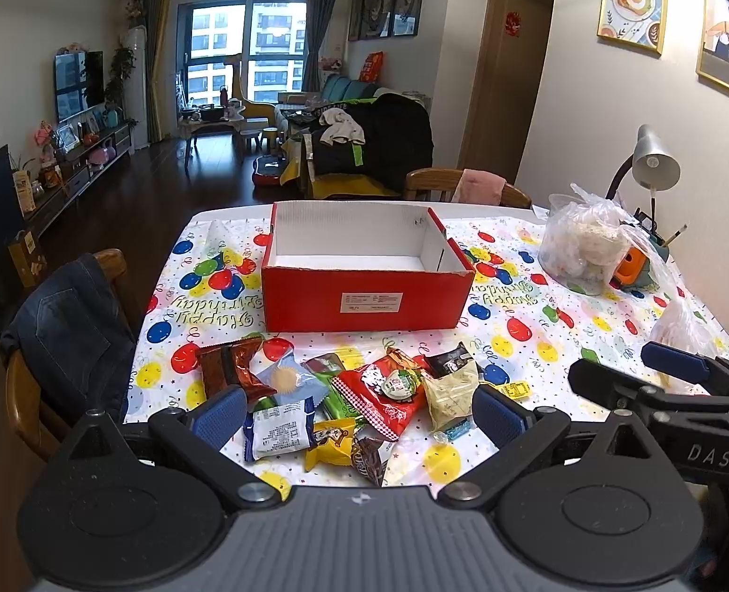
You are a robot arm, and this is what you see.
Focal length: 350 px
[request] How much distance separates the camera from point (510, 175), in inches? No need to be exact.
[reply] Roughly 105 inches.
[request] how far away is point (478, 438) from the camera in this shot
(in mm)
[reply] Roughly 376 millimeters.
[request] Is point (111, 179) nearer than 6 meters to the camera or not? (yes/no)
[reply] Yes.
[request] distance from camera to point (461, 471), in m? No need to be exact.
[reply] Roughly 0.34 meters.
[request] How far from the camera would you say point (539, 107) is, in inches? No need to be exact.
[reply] Roughly 49 inches.
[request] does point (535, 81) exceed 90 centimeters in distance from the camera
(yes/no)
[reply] Yes.
